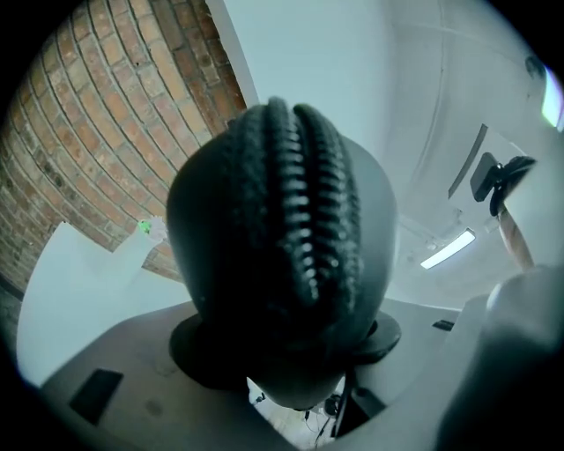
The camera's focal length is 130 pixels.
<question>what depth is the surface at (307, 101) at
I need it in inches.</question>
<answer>15.3 in</answer>
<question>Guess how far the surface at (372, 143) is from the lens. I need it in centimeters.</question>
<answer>98.2 cm</answer>
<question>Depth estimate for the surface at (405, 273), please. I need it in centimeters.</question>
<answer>220.3 cm</answer>
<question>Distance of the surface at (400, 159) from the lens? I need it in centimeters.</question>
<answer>132.4 cm</answer>
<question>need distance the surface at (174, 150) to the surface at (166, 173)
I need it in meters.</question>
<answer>0.081 m</answer>
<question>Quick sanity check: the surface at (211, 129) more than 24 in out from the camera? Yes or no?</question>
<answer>no</answer>
